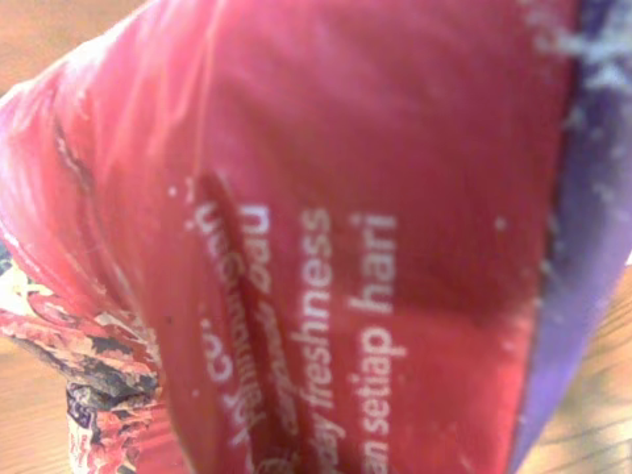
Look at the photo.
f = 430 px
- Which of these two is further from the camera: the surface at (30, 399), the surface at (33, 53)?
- The surface at (33, 53).
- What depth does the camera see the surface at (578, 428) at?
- 0.435 meters.
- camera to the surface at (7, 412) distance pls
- 0.330 meters.
